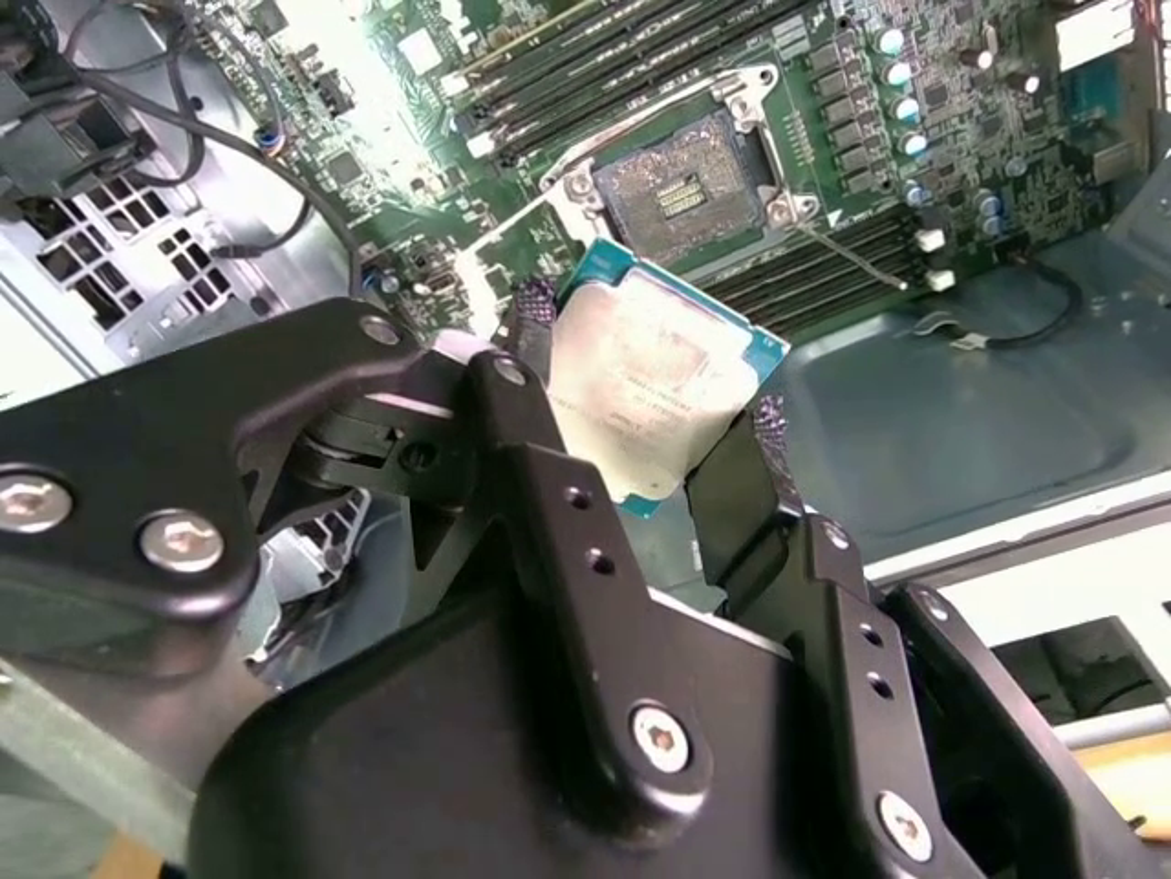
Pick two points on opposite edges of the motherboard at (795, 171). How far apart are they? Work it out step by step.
Actual size ~ 32.7 cm
Endpoints: (297, 171), (1126, 171)
Size in pixels = 1126 - 297 = 829 px
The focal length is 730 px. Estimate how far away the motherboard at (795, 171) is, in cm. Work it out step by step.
Distance from the camera = focal length * actual size / size in pixels = 730 * 32.7 / 829 = 28.8 cm
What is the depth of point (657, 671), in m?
0.069
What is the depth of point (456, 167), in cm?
30.2
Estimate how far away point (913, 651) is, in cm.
10.8
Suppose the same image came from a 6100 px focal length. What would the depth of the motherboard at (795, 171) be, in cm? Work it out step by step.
Distance from the camera = focal length * actual size / size in pixels = 6100 * 32.7 / 829 = 240.6 cm
